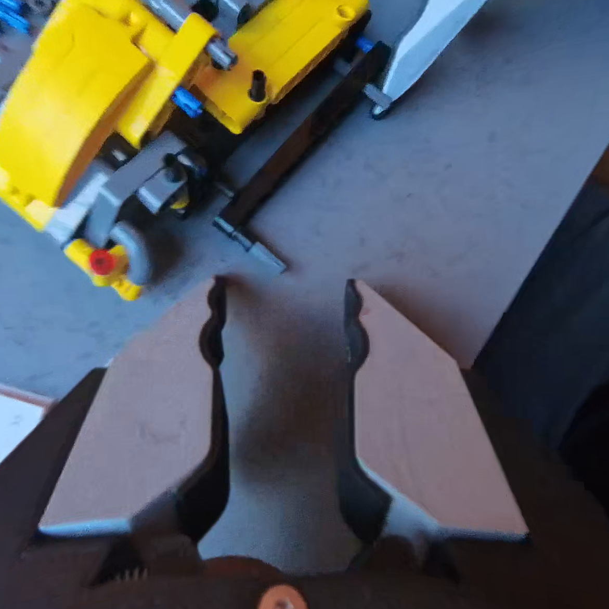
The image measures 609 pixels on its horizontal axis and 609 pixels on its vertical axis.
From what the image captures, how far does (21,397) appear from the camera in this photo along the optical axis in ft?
0.43

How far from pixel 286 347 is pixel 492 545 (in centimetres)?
10.1

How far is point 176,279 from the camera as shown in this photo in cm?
15.1

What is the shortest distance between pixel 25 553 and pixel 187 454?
0.085 feet

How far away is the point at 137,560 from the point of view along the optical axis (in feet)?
0.21

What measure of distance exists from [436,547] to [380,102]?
16.4cm

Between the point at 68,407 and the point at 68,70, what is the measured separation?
91mm

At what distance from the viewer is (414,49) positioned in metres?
0.16

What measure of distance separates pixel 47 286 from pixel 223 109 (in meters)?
0.08

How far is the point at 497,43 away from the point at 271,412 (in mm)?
206

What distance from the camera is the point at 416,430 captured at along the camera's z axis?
0.08 metres

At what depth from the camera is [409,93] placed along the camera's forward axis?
0.637 ft

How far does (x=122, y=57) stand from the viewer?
11.4 centimetres

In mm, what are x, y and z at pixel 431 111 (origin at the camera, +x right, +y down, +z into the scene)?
(56, -86, 195)

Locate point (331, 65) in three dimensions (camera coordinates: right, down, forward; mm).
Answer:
(11, -101, 182)

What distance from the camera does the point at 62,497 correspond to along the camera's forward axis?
6.4cm

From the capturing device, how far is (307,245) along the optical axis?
166mm

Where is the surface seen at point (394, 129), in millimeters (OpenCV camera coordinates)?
(38, -76, 188)
